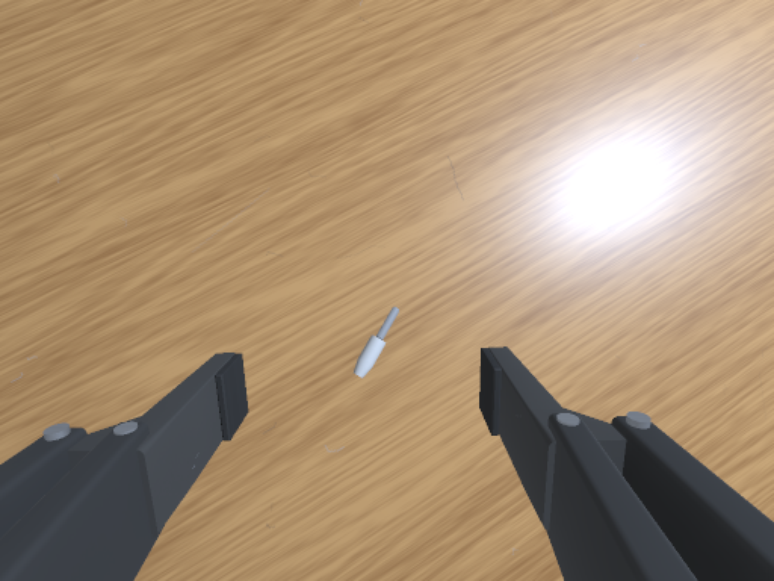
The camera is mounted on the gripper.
<question>distance from camera to the plug, in cm? Roughly is fine.</question>
<answer>20</answer>
<question>How far must I translate sideways so my jaws align with point x=215, y=55, in cm? Roughly is fine. Count right as positive.</question>
<answer>-8</answer>
<question>Please report the distance between the fingertips and point x=676, y=47. Give it in cm. Roughly is fine.</question>
<answer>28</answer>
<question>how far forward must the claw go to be level with point x=628, y=248
Give it in cm. Roughly is fine.</question>
<answer>10</answer>
<question>Compute the x-y correction (tool frame, no approach) needed to point the gripper at point x=628, y=248. Give it in cm. Roughly is fine. Count right and down as positive.</question>
<answer>[14, -3]</answer>
<question>Along the gripper's pointing direction, how far is the fingertip plane from point x=215, y=55, in cm? Roughly is fine.</question>
<answer>12</answer>
